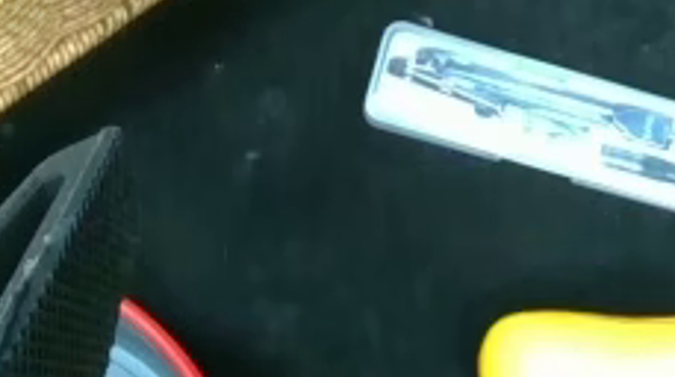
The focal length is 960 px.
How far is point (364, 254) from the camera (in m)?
0.314
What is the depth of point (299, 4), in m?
0.334
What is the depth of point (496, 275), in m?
0.319
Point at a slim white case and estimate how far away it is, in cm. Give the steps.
Location: (464, 95)
Opposite edges: (556, 171), (584, 74)
Size in the image = sqrt((584 - 556)^2 + (171 - 74)^2) = 101 px
Physical size: about 3.6 cm
Depth = focal length * physical size / size in the image = 960 * 3.6 / 101 = 34.2 cm
